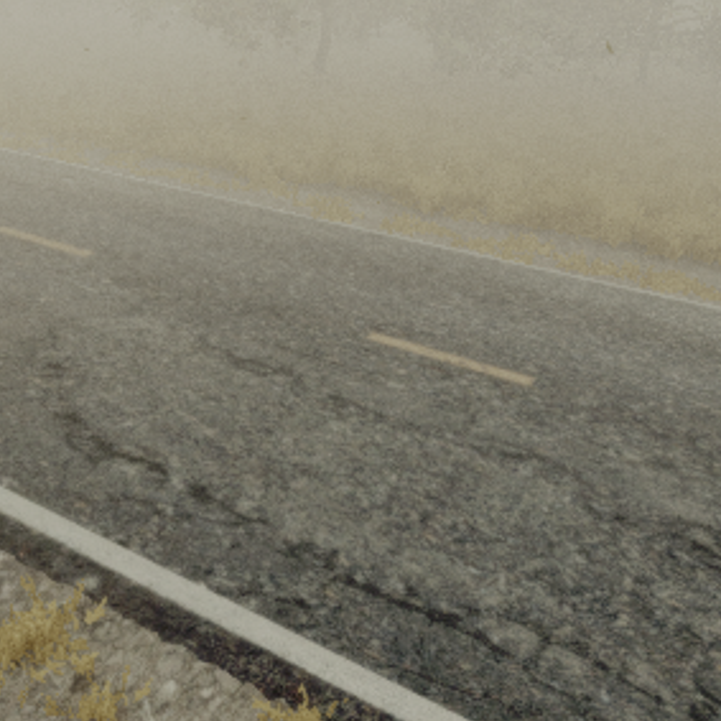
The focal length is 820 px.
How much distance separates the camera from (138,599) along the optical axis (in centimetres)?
467

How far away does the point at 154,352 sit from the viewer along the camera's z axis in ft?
23.0

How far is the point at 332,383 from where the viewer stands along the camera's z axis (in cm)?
693

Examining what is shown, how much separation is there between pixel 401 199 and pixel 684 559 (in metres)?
9.24

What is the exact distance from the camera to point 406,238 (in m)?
11.3

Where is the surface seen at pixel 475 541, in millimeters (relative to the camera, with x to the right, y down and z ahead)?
(657, 1073, 5405)

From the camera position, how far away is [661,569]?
213 inches

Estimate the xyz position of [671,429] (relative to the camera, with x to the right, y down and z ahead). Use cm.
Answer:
(236, 48, 695)

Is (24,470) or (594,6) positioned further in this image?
(594,6)

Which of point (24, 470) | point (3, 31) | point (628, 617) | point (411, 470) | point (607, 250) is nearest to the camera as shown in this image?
point (628, 617)

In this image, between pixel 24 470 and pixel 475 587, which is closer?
pixel 475 587

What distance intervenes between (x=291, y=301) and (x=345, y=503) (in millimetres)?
3270

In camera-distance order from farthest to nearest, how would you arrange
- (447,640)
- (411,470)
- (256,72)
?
1. (256,72)
2. (411,470)
3. (447,640)

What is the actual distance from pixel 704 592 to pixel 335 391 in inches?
113

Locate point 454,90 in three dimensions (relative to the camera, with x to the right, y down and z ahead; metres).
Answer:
(2.92, -8.73, 25.87)

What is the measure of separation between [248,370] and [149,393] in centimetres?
91

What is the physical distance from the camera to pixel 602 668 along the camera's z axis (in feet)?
15.3

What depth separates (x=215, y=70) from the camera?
87.7ft

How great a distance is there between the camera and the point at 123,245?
9.36m

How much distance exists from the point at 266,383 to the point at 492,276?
420 centimetres

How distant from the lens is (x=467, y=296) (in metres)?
9.20

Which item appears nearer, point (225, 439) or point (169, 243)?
point (225, 439)

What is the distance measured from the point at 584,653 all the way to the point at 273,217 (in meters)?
7.91
